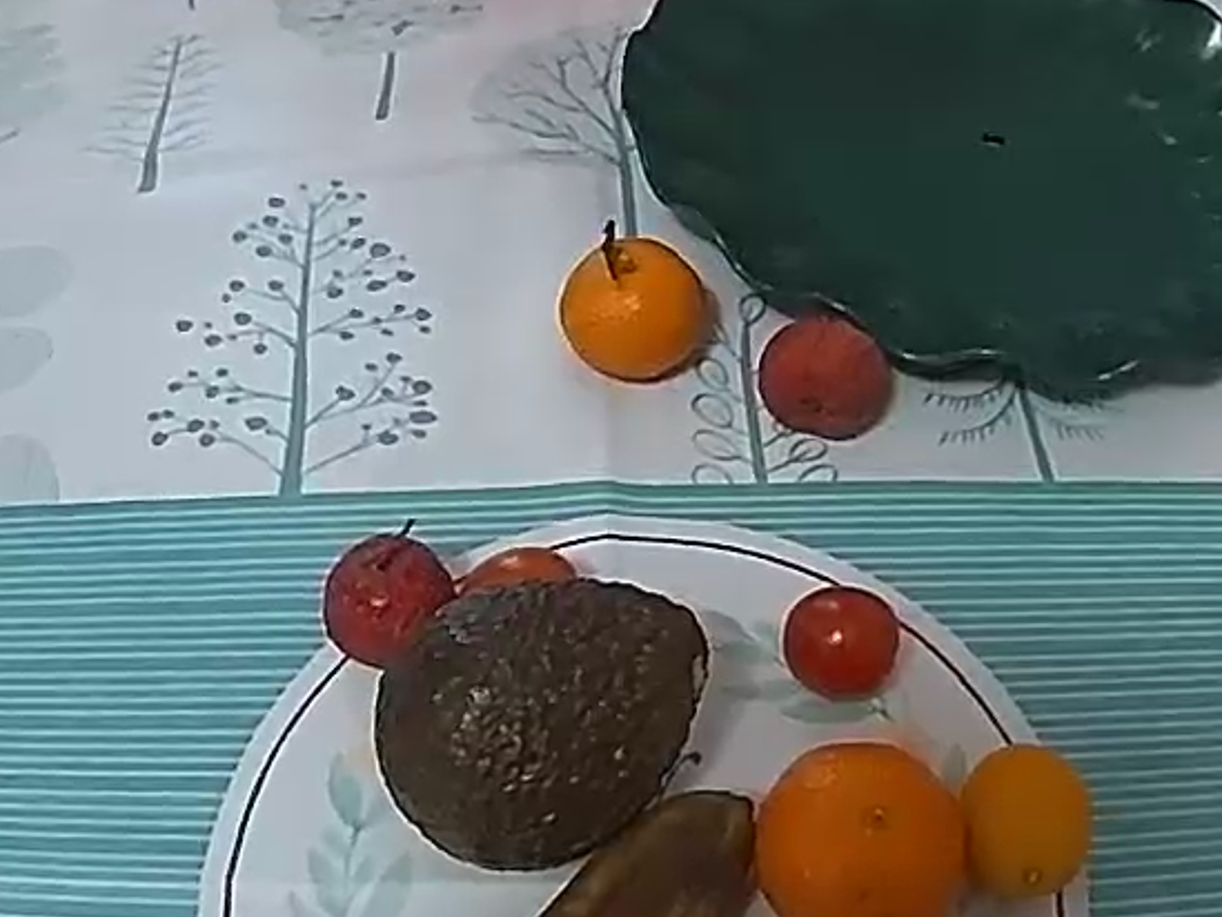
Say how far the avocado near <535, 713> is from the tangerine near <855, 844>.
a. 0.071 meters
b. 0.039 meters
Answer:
a. 0.071 meters
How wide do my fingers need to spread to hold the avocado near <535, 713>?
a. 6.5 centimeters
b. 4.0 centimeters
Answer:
a. 6.5 centimeters
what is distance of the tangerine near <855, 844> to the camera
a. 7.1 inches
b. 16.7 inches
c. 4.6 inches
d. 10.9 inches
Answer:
d. 10.9 inches
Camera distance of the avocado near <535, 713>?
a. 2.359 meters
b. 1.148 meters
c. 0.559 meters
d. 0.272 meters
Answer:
d. 0.272 meters
